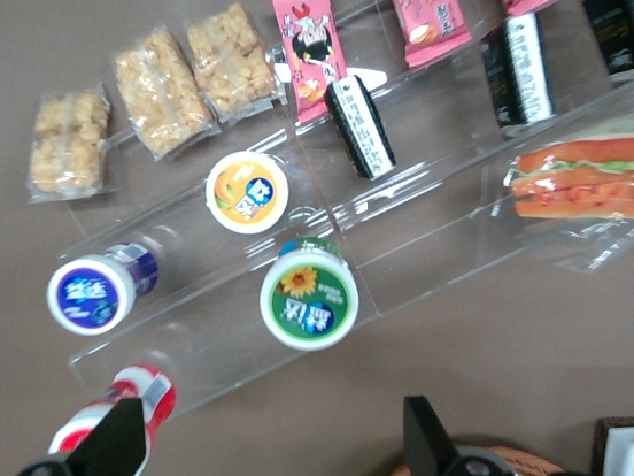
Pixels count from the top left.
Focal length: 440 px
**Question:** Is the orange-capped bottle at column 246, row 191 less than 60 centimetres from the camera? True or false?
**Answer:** true

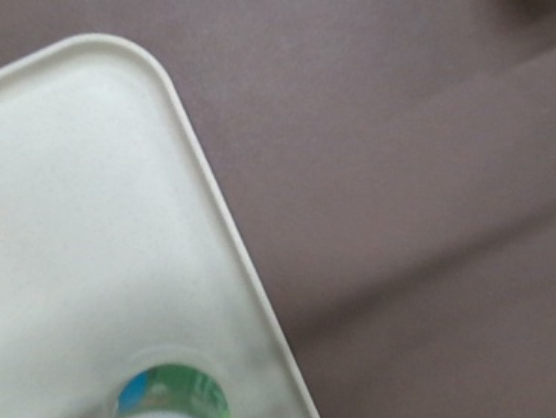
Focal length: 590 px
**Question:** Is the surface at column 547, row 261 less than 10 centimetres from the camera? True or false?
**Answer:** false

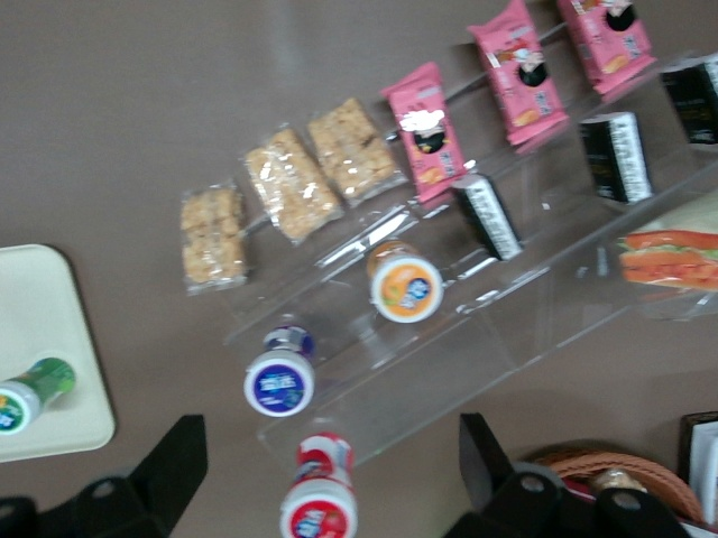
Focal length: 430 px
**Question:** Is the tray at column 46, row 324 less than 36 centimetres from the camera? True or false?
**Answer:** false

